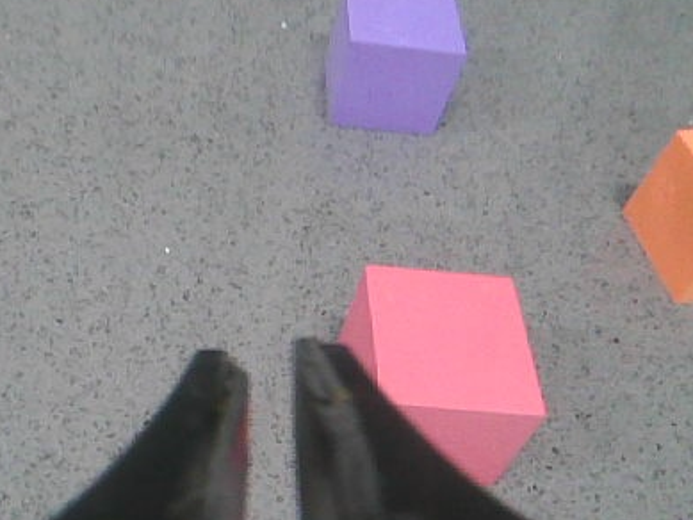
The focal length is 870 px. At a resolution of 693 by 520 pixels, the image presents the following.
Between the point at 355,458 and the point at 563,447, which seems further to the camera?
the point at 563,447

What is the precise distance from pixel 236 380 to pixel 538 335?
328mm

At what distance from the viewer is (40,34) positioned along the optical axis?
0.48 metres

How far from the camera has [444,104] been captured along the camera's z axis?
0.47 metres

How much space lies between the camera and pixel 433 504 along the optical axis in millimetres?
81

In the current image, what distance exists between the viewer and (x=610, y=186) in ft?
1.63

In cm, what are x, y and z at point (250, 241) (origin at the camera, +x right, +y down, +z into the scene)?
(-4.6, -0.9, 41.7)

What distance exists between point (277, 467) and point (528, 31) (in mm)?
353

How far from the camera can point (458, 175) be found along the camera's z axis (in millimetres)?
476

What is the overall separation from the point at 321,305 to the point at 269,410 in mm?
59

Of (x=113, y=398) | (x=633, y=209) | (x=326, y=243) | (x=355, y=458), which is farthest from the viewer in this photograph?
(x=633, y=209)

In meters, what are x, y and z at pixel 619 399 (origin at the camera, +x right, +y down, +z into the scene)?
(0.120, 0.061, 0.407)

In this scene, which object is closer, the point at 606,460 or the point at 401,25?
the point at 606,460

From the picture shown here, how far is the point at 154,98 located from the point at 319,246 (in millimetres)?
129

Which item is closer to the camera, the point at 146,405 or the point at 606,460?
the point at 146,405

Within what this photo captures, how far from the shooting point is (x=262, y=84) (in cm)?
49.0

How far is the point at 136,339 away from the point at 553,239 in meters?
0.22

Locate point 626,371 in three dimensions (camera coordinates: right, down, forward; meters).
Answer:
(0.126, 0.050, 0.417)

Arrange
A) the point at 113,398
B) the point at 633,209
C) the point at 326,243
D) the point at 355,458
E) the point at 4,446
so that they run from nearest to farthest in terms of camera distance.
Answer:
the point at 355,458 → the point at 4,446 → the point at 113,398 → the point at 326,243 → the point at 633,209

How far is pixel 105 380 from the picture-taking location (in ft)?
1.17

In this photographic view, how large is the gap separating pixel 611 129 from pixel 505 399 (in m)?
0.26

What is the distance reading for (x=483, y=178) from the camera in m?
0.48

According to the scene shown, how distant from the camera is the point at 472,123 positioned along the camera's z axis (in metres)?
0.51
